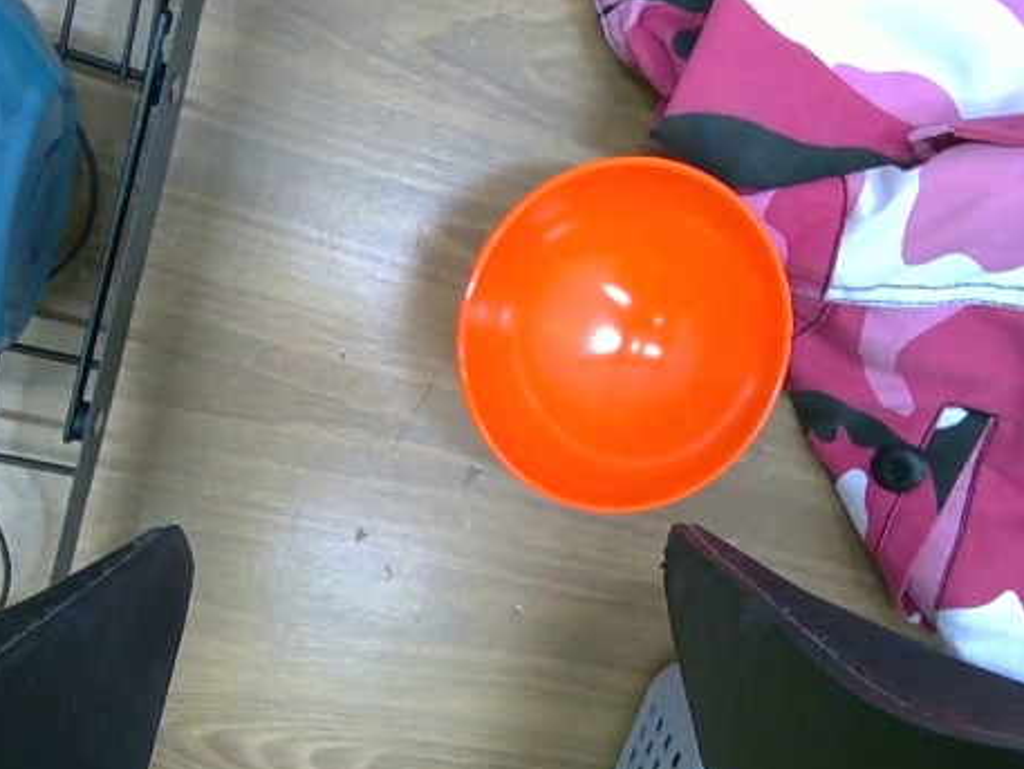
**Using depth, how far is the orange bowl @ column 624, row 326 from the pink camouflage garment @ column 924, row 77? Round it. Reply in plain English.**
Straight-line distance, the orange bowl @ column 624, row 326 to the pink camouflage garment @ column 924, row 77: 0.12 m.

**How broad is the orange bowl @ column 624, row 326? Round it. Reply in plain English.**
A gripper closing on the orange bowl @ column 624, row 326 needs an opening of about 0.11 m.

